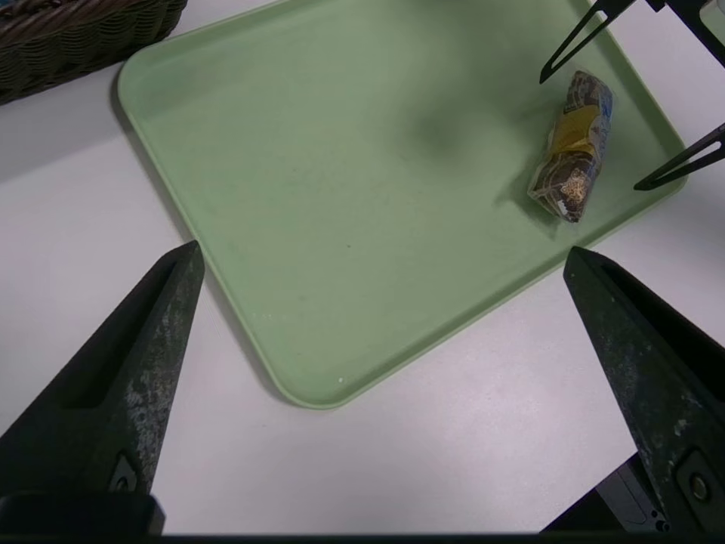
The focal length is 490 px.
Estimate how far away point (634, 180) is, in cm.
39.1
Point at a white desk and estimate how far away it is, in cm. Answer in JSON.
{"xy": [13, 196], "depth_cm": 30.2}
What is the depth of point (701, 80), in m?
0.432
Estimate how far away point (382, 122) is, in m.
0.358
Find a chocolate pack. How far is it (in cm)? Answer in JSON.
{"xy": [573, 146], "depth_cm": 34.6}
